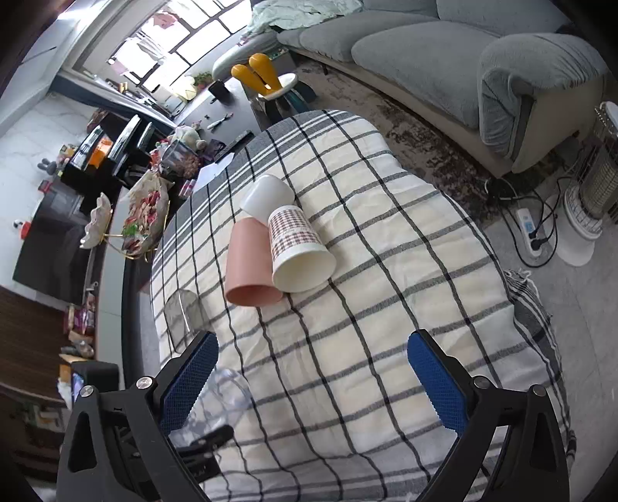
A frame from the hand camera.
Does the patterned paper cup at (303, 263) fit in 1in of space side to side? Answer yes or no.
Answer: No.
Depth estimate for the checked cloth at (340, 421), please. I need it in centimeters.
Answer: 22.4cm.
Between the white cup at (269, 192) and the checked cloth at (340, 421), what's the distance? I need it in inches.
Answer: 11.7in.
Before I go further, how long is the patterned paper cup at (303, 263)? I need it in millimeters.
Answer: 102mm.
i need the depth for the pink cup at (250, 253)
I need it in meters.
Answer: 0.279m.
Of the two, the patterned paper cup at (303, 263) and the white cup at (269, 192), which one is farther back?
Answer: The white cup.
